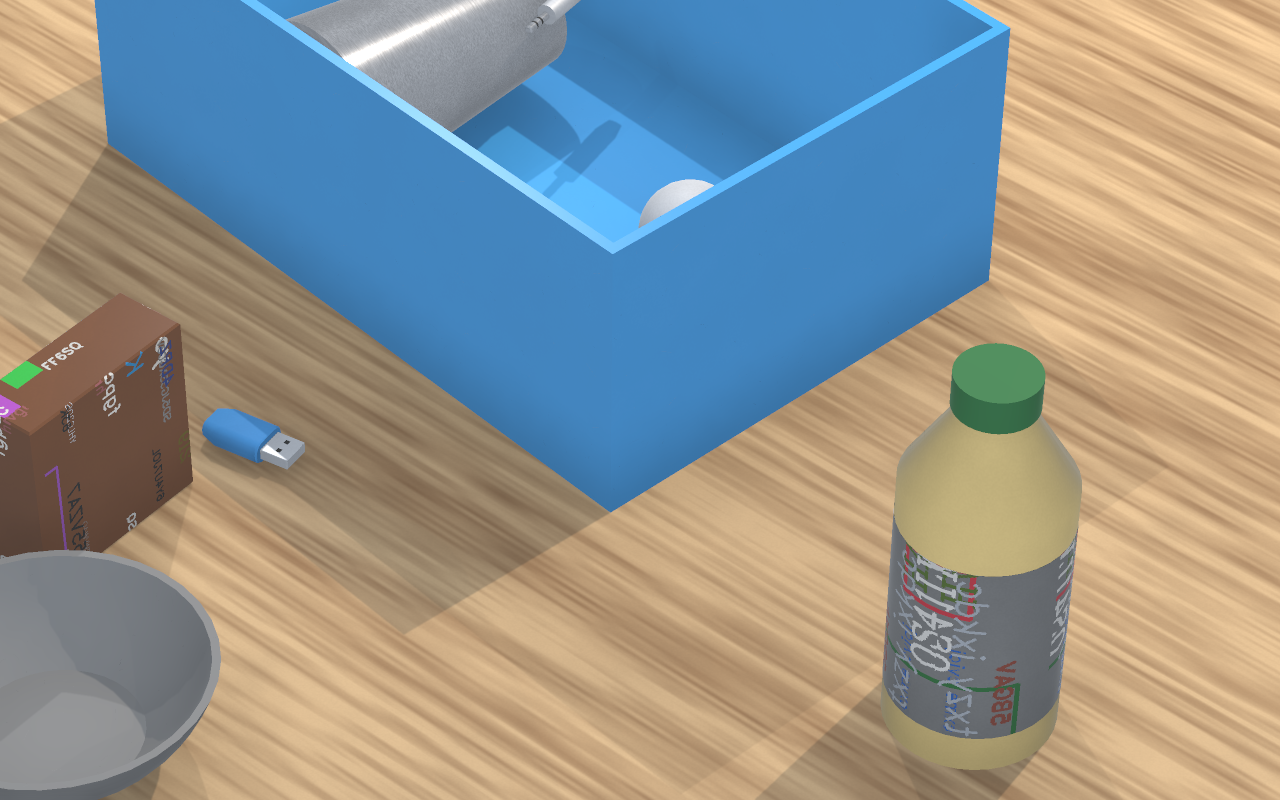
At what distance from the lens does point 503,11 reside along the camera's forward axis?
160.5 cm

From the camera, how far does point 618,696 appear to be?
1.400 meters

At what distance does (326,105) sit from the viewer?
4.902ft

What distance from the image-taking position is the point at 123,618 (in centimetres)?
140.1

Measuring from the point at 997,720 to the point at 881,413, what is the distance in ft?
0.617

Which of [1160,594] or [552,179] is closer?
[1160,594]

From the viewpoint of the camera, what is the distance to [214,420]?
4.904ft

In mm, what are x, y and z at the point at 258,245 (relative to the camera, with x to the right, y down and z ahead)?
(-149, -60, 1581)

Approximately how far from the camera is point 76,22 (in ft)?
5.581

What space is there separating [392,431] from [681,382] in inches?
4.58

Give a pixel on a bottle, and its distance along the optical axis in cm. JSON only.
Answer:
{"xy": [981, 570], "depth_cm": 131.6}

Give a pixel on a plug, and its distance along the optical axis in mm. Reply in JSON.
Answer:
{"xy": [251, 438], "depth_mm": 1487}

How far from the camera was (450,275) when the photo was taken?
148.2cm

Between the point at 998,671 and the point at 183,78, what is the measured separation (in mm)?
427

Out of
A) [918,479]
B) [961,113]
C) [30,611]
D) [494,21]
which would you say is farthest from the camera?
[494,21]

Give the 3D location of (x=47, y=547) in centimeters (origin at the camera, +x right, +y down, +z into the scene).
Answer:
(-20.8, 5.2, 142.3)

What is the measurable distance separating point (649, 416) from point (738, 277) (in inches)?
2.34

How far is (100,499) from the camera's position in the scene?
1437 millimetres

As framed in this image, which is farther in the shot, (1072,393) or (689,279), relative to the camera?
(1072,393)
